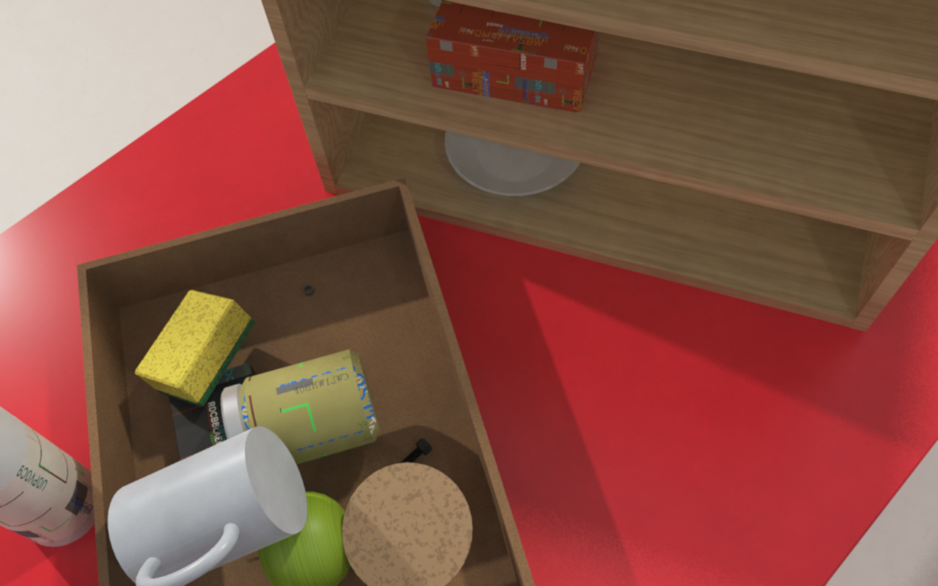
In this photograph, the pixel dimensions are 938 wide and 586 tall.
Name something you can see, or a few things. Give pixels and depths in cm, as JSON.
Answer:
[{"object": "bolt", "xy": [418, 451], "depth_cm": 72.0}, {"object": "mug", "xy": [207, 510], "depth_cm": 57.0}]

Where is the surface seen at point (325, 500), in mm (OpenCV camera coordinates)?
(-109, 158, 650)

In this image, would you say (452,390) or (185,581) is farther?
(452,390)

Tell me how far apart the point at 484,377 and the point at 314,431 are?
174 mm

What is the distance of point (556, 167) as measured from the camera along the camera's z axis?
844 millimetres

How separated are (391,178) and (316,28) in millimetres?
178

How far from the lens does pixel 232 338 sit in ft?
2.381

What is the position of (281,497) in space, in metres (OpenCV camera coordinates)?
(-0.131, 0.142, 0.597)

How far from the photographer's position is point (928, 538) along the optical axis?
5.035 feet

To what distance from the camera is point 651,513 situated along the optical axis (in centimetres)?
69.5

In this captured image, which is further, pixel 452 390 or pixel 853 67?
pixel 452 390

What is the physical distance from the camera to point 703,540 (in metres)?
0.682

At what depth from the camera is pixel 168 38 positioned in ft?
7.433

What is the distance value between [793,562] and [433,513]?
287 mm

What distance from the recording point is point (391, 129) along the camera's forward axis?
89.2 centimetres

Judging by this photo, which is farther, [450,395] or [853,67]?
[450,395]

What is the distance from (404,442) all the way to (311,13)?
370mm

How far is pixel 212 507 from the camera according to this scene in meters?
0.569
